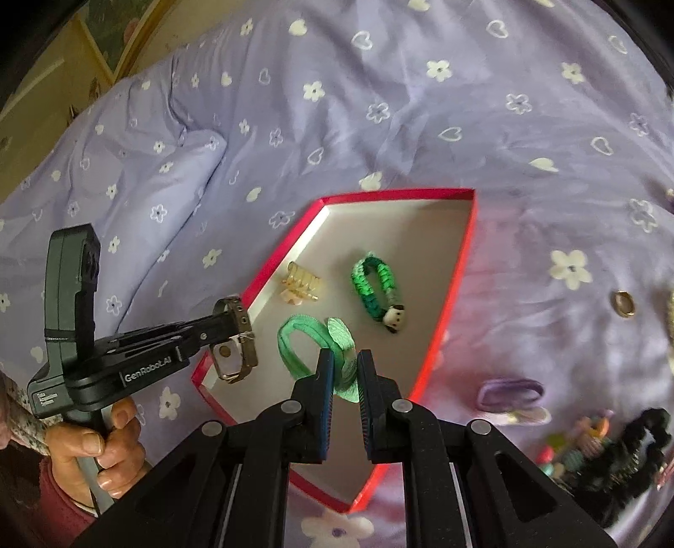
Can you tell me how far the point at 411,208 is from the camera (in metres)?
0.273

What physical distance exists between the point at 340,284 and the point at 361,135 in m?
0.291

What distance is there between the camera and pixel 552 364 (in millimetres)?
126

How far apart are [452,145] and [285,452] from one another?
371mm

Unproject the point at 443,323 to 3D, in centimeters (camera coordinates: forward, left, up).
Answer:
(15.8, -6.6, -2.2)

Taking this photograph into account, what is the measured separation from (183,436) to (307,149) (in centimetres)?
49.5

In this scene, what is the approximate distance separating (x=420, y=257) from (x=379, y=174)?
0.180 m

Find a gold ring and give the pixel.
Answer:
(623, 302)

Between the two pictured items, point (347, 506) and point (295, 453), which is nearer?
point (295, 453)

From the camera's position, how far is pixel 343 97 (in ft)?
1.246

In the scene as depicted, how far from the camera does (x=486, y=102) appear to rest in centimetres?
27.9

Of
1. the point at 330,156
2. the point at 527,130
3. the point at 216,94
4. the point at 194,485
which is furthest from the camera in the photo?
the point at 216,94

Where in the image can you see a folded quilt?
(125,177)

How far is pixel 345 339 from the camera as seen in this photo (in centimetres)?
13.1

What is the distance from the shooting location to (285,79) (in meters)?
0.388

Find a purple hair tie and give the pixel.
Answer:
[511, 396]

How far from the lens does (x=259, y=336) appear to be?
259 millimetres

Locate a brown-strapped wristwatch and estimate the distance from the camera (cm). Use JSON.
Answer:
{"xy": [235, 350], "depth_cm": 18.1}

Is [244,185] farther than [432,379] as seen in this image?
Yes

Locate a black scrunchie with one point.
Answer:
[632, 454]

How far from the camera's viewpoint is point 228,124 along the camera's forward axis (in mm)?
543

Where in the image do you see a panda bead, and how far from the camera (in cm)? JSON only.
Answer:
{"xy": [377, 287], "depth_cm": 22.9}

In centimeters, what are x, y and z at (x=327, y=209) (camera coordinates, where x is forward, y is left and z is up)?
(34.4, 2.0, 11.0)
